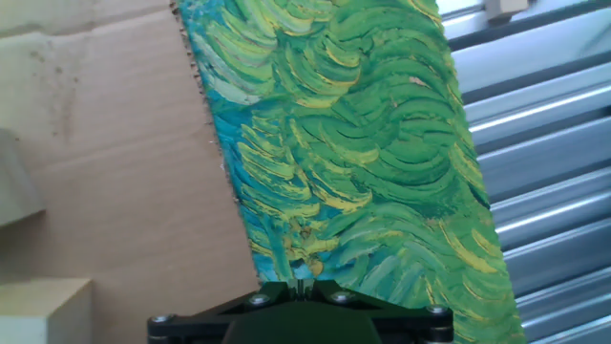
(1) Are the camera and pixel (530, 228) separated by more than 50 cm?
Solution: no
(2) Are the camera and pixel (342, 72) separated by more than 10 cm?
Solution: yes
(3) Are the camera and pixel (168, 218) separated by more than 58 cm?
Solution: no
(4) Are the camera and pixel (571, 202) separated by more than 20 cm?
Solution: yes
(5) Are the camera and pixel (136, 284) separated by more than 20 cm?
Solution: yes
(6) Are the camera and pixel (50, 231) separated by more than 43 cm?
Solution: no
(7) Need depth of pixel (83, 249) from the camera. Reply in plain English.
Solution: Roughly 29.8 cm from the viewpoint.
(8) Between pixel (83, 249) and pixel (50, 231), what's the distance? Reply in plain English.
Solution: Approximately 2.5 cm.
